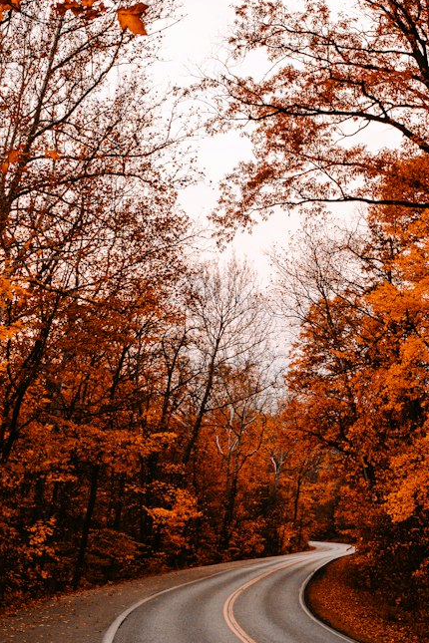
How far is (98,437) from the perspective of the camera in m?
19.2

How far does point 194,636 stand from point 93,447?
7903mm

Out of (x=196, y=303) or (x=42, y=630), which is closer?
(x=42, y=630)

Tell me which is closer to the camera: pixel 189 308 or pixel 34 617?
pixel 34 617

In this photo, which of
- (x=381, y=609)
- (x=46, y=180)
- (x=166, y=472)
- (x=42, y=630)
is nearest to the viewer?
(x=42, y=630)

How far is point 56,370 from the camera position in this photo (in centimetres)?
1839

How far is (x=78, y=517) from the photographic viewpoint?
28.5 m

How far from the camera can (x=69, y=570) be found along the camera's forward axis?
79.8ft

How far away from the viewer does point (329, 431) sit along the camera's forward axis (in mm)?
22970

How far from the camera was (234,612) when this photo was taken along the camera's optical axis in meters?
16.1

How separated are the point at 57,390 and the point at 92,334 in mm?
4338

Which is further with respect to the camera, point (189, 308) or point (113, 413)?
point (189, 308)

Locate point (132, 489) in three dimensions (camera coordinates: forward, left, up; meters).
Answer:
(29.18, 3.41, -7.18)

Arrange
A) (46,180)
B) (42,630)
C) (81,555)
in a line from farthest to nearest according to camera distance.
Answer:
1. (81,555)
2. (46,180)
3. (42,630)

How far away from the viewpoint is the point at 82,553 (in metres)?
23.0

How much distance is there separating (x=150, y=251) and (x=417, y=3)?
29.2ft

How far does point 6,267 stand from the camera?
1408 cm

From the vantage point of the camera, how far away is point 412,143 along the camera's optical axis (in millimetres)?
14416

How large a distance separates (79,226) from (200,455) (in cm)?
2334

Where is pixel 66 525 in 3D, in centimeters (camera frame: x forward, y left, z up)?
(2819, 594, -830)

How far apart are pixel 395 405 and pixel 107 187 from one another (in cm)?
958

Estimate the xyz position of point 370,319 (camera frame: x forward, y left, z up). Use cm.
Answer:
(2003, -499, 11)

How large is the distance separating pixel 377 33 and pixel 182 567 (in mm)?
25760
